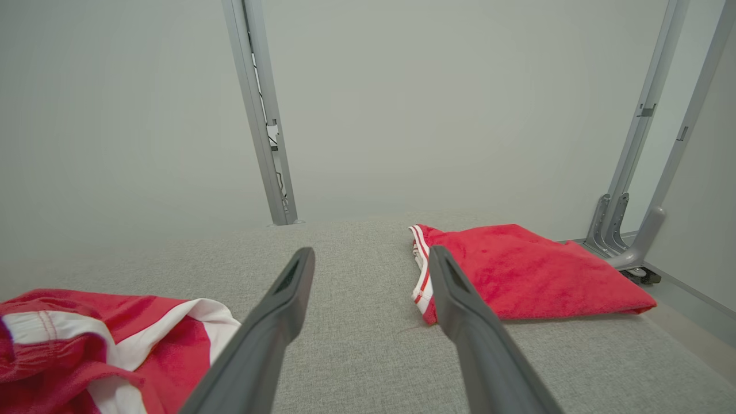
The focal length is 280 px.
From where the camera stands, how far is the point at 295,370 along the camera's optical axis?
0.710 feet

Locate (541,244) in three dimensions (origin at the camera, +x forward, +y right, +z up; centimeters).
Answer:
(32.1, 20.0, -1.8)

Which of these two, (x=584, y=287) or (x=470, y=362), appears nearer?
(x=470, y=362)

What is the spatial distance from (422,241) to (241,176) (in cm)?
54.2

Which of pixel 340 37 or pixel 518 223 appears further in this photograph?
pixel 518 223

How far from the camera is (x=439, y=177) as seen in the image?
30.45 inches

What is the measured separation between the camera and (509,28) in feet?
2.10

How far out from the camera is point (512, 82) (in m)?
0.69

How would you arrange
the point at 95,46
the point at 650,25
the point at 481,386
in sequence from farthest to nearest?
the point at 650,25 → the point at 95,46 → the point at 481,386

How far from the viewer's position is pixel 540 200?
2.749 ft

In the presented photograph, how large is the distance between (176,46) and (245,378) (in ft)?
2.47

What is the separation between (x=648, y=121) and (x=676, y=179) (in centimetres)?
20.8

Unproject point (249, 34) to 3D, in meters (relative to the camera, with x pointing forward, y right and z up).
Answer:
(0.597, -0.253, 0.416)

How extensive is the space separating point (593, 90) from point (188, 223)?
110.7 centimetres

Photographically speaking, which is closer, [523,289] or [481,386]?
[481,386]

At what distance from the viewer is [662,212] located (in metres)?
0.67

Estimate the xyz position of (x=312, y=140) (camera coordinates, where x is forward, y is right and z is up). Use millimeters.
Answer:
(697, -136, 219)

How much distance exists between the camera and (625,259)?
778 millimetres

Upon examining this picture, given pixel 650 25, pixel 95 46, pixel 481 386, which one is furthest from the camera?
pixel 650 25

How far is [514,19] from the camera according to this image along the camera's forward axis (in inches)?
24.94

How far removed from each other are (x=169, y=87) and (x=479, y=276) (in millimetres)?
720

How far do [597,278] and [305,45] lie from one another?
26.38 inches

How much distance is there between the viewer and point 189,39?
0.57m
